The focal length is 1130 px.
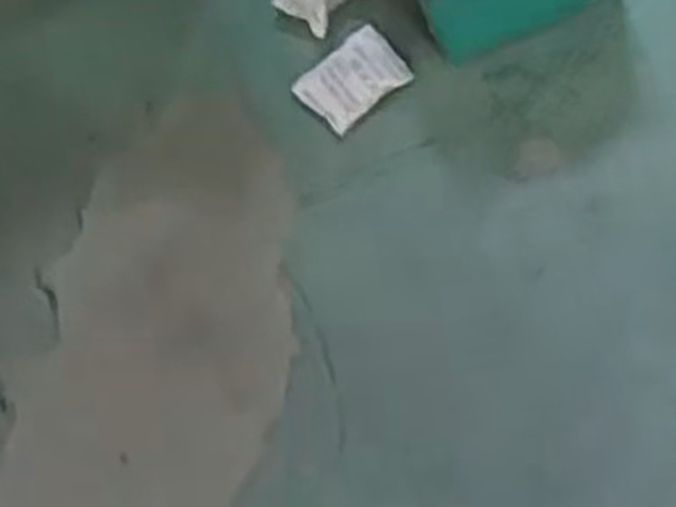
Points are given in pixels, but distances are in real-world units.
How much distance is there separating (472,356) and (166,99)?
21.4 cm

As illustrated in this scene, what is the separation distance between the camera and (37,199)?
625 millimetres

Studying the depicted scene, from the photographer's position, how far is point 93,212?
624mm

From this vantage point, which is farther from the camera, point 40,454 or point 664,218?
point 40,454

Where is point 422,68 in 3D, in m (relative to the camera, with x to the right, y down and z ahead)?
(0.045, -0.098, 0.596)

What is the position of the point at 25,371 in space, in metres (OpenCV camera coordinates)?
(-0.164, 0.062, 0.620)

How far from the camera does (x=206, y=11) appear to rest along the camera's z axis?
616 mm

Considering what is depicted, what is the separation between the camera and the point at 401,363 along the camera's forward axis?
0.58 meters

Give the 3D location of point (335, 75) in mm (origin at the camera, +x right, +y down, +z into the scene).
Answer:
(-1, -94, 599)

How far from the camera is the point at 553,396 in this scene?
0.56 m

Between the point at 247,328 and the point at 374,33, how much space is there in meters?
0.17

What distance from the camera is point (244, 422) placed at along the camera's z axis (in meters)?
0.59

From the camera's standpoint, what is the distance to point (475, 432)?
1.871ft

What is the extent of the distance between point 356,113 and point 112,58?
0.14m

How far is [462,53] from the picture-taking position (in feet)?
1.94

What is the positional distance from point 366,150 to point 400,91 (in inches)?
1.41

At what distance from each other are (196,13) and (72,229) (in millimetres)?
133

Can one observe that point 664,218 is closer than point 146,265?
Yes

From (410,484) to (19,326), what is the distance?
0.735 feet

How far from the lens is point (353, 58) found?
0.60m
